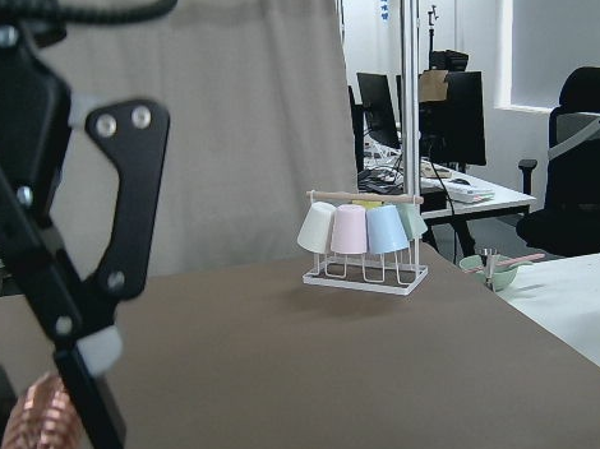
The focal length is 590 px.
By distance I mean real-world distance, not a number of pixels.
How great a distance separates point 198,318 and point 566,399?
63.2cm

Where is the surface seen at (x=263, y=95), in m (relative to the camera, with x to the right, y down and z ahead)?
(-0.111, -0.400, 1.853)

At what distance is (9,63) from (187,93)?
1707mm

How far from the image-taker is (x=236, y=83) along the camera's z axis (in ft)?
6.035

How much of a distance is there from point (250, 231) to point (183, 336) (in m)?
0.941

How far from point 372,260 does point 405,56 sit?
17.58 inches

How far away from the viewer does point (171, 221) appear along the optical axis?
1.861m

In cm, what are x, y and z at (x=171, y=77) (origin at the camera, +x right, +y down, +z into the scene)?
(-38.3, -44.1, 181.5)

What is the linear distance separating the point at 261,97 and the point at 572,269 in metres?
1.034

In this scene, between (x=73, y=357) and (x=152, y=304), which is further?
(x=152, y=304)

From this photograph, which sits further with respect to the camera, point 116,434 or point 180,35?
point 180,35

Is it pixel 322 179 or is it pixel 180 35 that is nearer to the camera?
pixel 180 35

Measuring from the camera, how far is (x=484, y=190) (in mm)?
2245

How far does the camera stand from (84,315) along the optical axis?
181 mm

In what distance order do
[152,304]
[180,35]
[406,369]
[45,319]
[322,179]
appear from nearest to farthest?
[45,319], [406,369], [152,304], [180,35], [322,179]

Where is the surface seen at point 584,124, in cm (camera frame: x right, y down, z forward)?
(145.6, -51.5, 297.6)

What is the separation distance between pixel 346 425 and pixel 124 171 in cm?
60.3

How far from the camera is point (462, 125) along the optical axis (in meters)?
2.066

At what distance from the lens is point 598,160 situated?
2.909 m

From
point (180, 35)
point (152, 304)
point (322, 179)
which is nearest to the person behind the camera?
point (152, 304)

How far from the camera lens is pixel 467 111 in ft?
6.682

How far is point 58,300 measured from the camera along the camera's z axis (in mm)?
176

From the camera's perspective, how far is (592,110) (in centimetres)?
295.6
